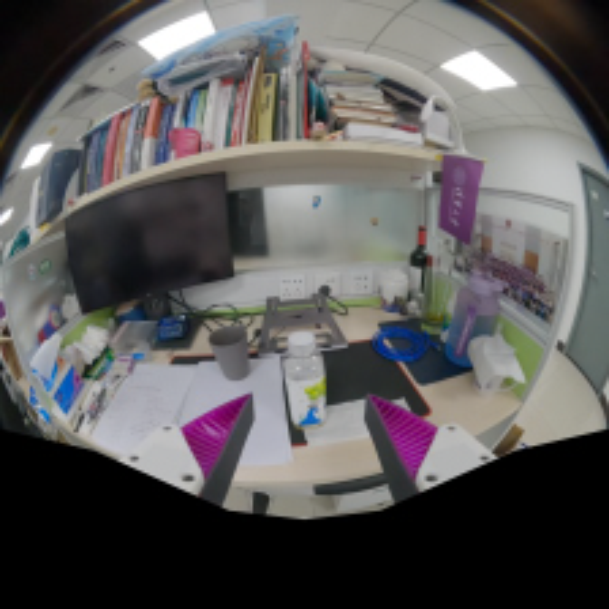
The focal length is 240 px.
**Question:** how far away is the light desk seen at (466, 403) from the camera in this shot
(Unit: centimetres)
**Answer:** 37.6 cm.

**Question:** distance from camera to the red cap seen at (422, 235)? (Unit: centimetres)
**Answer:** 68.3 cm.

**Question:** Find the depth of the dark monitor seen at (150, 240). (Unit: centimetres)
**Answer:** 54.5 cm.

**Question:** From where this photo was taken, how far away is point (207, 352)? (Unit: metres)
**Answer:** 0.611 m.

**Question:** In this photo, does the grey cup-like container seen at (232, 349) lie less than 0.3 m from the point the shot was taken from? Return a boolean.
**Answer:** False

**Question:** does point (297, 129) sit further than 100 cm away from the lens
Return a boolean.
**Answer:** False

